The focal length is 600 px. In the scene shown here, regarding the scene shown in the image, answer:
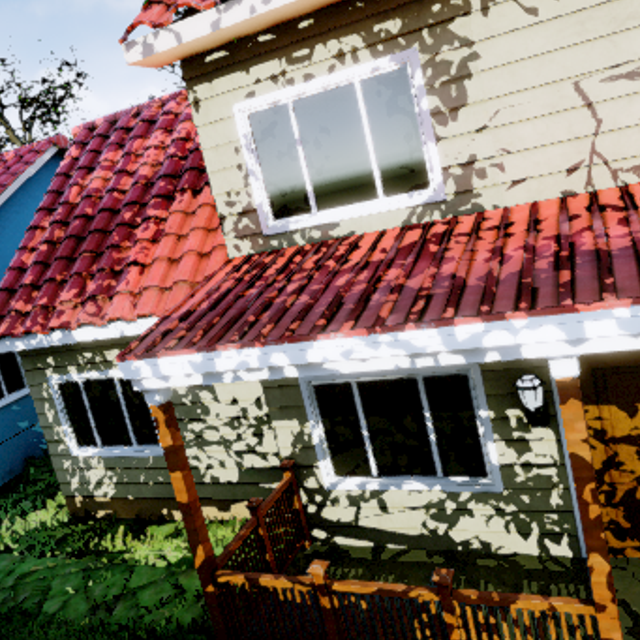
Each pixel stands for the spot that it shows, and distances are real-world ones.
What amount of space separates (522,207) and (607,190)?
68cm

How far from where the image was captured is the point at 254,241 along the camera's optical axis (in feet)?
21.3

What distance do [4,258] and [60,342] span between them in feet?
18.6

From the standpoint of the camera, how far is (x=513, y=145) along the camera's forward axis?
5186 mm

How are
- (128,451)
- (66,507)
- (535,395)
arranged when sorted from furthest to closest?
(66,507)
(128,451)
(535,395)

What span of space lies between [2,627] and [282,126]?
7091 millimetres

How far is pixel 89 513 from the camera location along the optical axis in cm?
1028

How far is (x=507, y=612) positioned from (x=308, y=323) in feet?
11.1

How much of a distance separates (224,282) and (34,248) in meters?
5.68

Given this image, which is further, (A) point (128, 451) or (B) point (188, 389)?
(A) point (128, 451)

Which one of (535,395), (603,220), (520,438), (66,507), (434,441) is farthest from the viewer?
(66,507)

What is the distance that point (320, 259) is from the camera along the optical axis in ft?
18.5

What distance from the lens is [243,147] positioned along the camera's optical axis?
6.20 metres

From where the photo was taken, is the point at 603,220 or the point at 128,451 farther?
the point at 128,451

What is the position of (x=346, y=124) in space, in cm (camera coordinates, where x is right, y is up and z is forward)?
(26, 193, 577)

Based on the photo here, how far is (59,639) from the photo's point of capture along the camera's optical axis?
7.34 metres

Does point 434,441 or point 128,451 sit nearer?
point 434,441

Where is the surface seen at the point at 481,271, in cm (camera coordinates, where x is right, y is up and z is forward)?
(117, 37, 433)

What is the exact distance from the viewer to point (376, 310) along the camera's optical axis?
14.1 ft

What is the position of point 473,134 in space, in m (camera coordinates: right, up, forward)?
(1.39, 1.69, 5.29)

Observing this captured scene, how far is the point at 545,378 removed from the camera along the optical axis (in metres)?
5.71

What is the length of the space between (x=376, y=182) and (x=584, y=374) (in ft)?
8.67

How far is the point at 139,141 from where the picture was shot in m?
10.3
